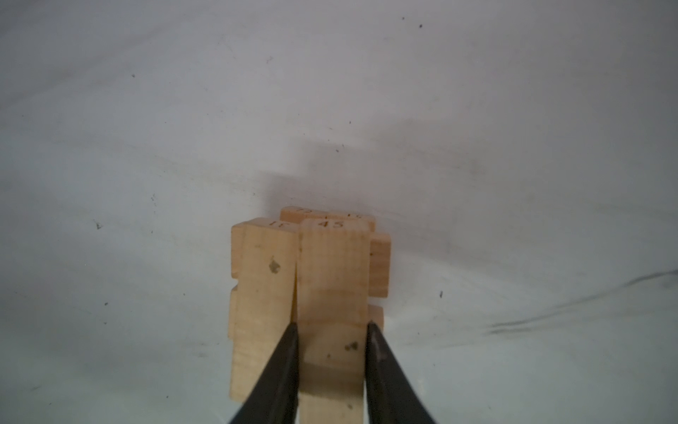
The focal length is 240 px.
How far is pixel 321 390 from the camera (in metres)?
0.084

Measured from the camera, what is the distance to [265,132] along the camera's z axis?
136 millimetres

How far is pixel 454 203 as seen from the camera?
122 millimetres

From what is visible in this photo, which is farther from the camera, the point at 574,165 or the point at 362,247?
the point at 574,165

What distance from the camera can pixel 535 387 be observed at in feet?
0.405

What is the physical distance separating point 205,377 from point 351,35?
0.709 feet

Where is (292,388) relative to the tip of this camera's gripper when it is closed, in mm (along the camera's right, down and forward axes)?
(-11, 7, -17)

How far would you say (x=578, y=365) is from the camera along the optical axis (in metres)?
0.119

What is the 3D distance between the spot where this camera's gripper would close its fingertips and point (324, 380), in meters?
0.014

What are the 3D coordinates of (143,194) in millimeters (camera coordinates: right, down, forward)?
(-121, -3, 154)

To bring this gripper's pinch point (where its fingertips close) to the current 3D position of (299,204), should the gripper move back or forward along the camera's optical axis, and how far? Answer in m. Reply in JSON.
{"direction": "forward", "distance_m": 0.042}

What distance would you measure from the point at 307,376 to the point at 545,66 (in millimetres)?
161

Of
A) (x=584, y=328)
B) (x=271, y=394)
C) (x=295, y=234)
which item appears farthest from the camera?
(x=584, y=328)

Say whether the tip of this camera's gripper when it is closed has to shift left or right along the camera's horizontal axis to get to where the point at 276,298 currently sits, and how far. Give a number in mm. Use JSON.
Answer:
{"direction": "left", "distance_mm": 21}

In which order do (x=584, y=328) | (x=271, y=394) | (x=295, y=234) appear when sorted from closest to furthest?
(x=271, y=394)
(x=295, y=234)
(x=584, y=328)

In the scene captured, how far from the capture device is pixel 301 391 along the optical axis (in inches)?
3.33

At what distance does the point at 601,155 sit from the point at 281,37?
0.165 m

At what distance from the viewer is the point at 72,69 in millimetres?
155

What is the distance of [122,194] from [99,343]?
0.107 metres

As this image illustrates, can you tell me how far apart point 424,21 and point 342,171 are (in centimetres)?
7.9

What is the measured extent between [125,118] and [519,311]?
25.1cm

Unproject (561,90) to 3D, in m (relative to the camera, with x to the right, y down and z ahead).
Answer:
(0.107, -0.047, 0.109)

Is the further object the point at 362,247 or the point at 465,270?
the point at 465,270

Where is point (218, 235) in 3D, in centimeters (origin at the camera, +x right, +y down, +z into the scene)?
(-6.9, 2.1, 14.7)

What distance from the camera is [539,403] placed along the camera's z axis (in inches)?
4.87

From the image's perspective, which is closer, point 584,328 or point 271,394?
point 271,394

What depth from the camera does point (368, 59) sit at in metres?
0.123
